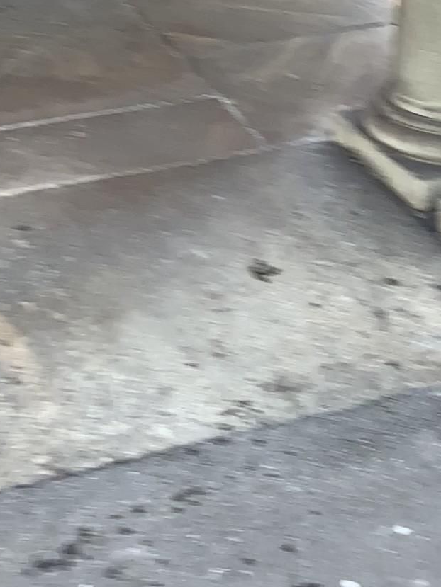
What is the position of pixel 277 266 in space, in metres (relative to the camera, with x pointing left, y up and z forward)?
(-0.15, 0.07, 2.99)

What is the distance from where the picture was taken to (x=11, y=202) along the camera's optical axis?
11.0ft

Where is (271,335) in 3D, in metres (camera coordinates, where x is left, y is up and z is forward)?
(-0.12, -0.10, 2.72)

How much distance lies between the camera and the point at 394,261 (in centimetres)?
301

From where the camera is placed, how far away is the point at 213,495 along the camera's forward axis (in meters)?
2.26

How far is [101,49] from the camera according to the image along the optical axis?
4455 millimetres

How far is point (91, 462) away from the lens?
2.34 m

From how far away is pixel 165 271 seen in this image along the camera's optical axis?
9.79 feet

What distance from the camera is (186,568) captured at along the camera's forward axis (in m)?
2.10

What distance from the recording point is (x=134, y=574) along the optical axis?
2084 mm

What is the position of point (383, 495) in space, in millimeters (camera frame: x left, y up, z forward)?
(-317, -391, 2257)

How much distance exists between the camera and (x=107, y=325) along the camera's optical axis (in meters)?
2.77
